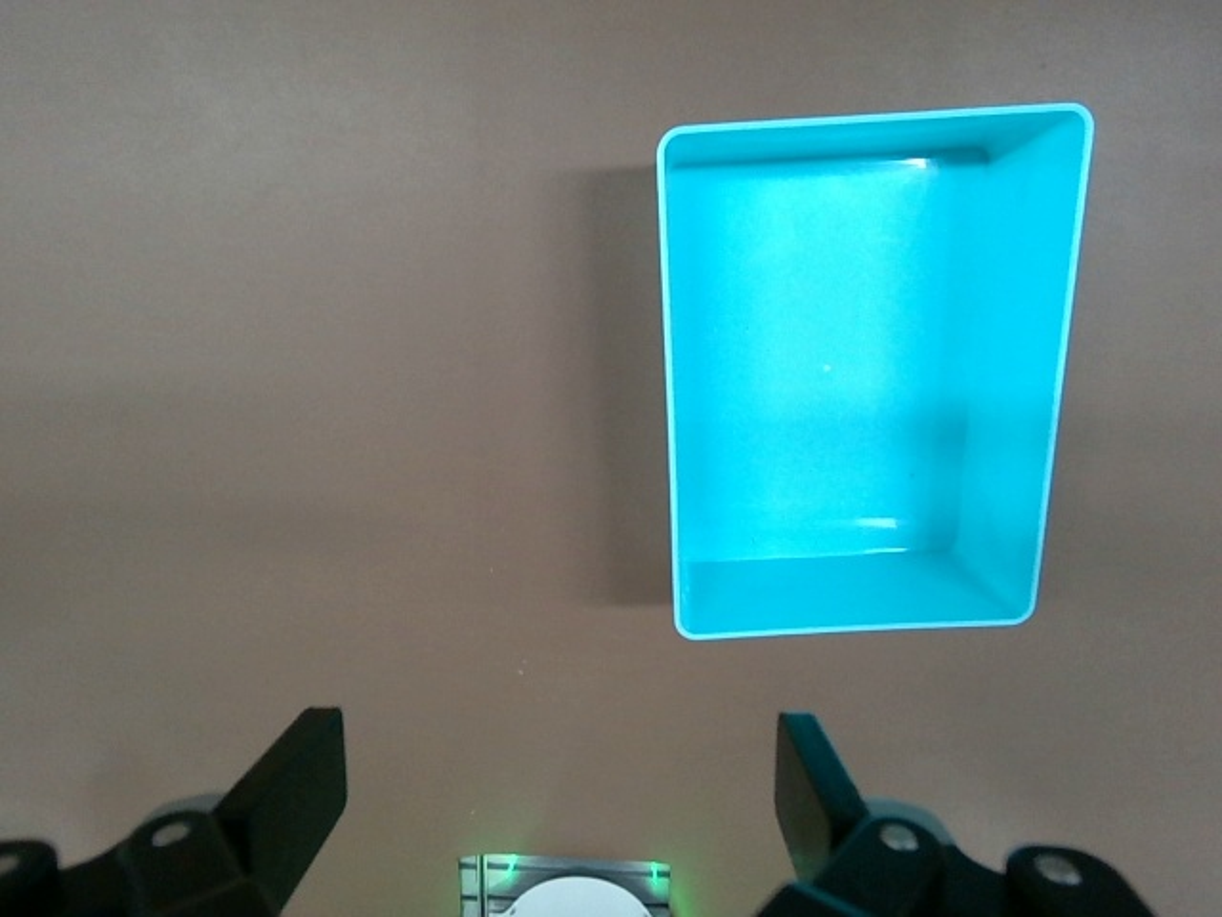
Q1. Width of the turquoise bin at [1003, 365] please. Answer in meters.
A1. 0.26 m.

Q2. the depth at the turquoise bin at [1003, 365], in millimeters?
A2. 499 mm.

